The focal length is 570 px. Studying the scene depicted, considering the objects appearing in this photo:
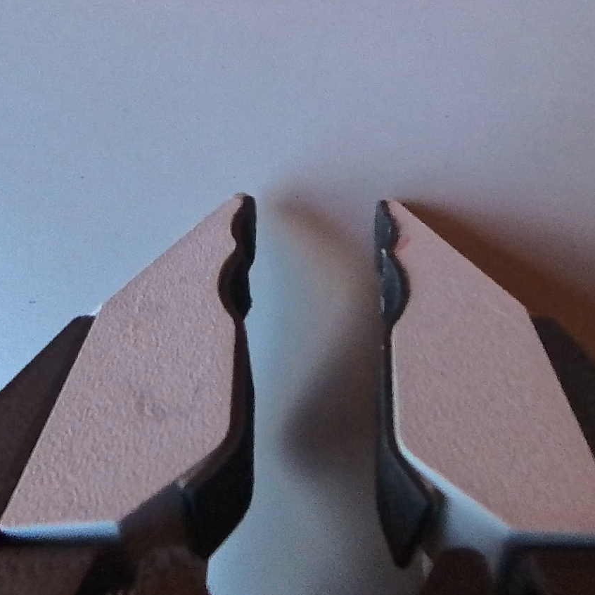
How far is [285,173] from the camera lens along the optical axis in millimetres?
160

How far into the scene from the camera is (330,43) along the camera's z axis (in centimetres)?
16.5

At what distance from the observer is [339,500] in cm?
14.3

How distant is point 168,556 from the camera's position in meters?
0.063

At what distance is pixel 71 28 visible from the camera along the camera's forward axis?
7.19 inches

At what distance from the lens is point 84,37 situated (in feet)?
0.593

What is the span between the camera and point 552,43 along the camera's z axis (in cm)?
15.3

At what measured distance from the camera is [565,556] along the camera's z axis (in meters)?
0.062

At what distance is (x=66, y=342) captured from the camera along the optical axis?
3.57 inches
